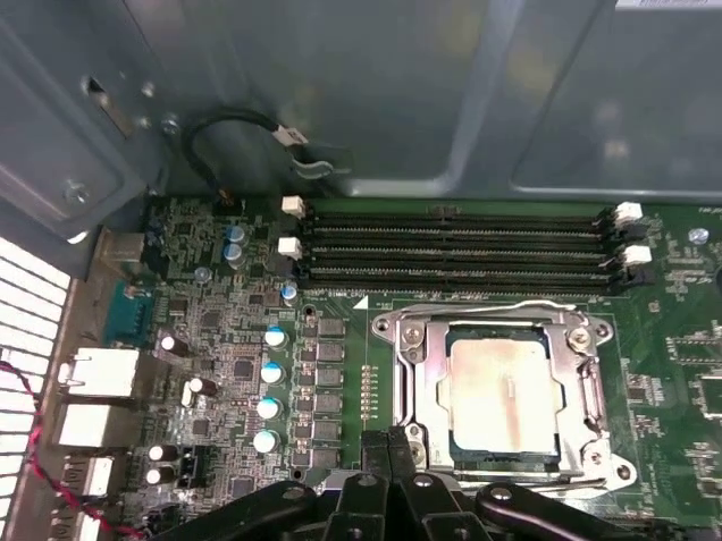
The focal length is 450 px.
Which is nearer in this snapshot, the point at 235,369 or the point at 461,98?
the point at 461,98

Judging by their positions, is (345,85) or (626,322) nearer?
(345,85)

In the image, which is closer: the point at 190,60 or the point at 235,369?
the point at 190,60

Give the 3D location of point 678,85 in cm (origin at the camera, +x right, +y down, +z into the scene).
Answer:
(10.5, -6.1, 14.8)

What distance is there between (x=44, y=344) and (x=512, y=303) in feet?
0.592

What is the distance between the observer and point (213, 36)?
13.7 centimetres

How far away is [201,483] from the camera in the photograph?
0.561ft

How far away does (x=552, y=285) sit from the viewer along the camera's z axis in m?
0.197

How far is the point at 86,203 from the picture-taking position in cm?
14.9

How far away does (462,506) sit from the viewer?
103mm

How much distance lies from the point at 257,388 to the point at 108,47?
0.131 m

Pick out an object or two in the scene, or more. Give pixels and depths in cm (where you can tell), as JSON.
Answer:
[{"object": "cpu cover", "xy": [417, 373], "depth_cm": 18.1}, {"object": "thin wire lever", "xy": [485, 307]}, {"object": "red-black wire", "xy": [32, 453]}]

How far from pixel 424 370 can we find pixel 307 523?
91 mm

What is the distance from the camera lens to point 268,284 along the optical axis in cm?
20.2

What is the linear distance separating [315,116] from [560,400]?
14.6cm

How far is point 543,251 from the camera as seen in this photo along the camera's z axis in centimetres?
20.4

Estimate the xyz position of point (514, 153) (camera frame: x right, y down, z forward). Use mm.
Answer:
(63, -48, 185)

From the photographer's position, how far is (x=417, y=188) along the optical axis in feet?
0.706
